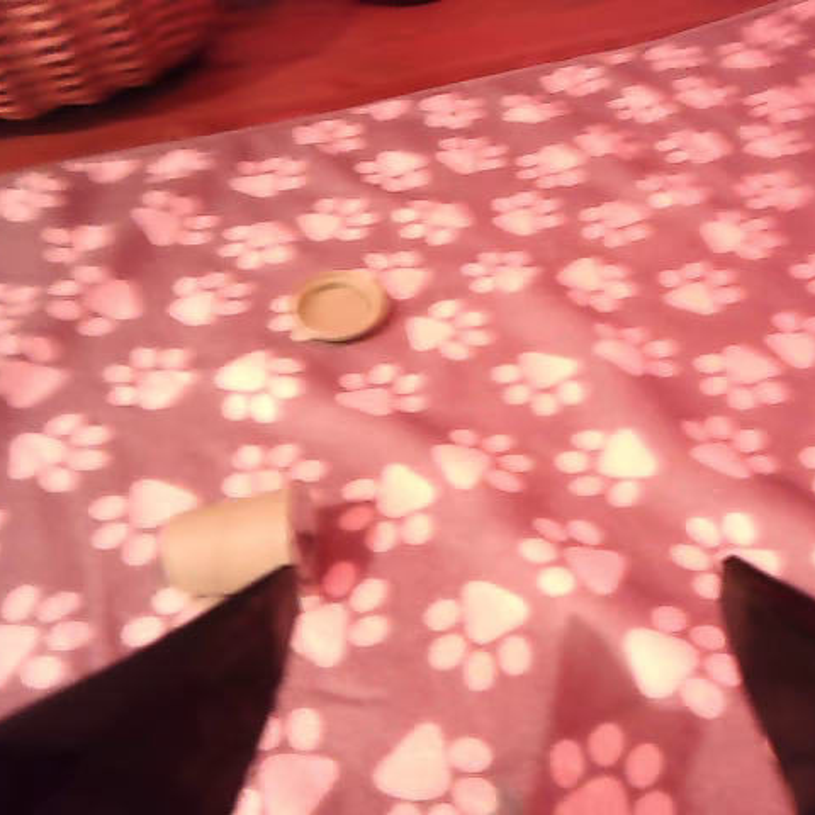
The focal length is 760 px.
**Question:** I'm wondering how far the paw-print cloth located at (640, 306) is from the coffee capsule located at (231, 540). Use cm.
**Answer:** 19.1 cm

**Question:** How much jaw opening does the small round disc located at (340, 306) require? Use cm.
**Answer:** 3.9 cm

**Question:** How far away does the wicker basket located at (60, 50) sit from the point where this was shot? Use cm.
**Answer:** 36.7 cm

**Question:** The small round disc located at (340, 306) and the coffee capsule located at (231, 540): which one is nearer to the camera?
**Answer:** The coffee capsule

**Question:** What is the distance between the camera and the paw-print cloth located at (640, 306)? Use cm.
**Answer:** 32.1 cm

